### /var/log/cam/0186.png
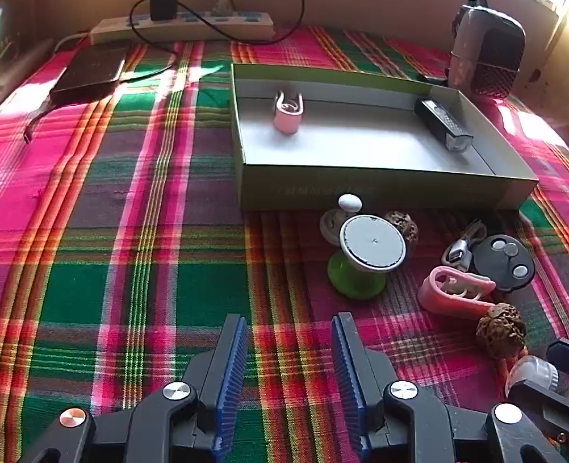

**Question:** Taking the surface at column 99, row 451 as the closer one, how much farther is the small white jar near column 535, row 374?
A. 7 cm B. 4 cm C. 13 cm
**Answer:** A

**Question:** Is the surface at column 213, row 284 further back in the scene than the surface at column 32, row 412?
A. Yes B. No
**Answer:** A

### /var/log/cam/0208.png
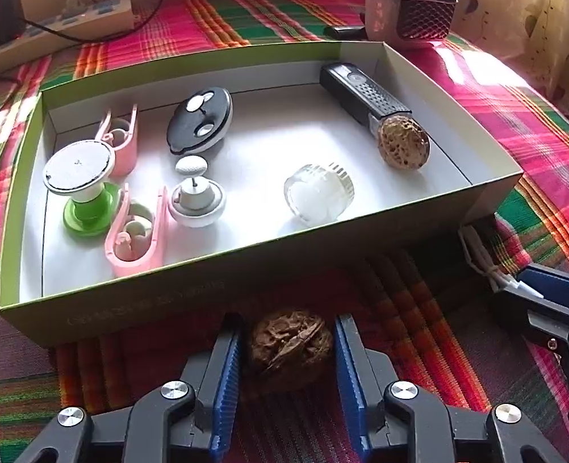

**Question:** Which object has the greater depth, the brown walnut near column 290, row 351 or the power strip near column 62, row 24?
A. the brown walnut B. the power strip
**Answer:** B

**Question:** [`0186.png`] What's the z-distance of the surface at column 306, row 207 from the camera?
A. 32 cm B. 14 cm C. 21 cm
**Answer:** C

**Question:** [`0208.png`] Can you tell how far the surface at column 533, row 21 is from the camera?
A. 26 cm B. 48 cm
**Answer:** B

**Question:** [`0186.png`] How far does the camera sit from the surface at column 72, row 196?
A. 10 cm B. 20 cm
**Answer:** B

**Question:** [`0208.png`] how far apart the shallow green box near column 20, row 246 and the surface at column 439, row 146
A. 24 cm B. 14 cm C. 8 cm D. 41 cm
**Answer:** A

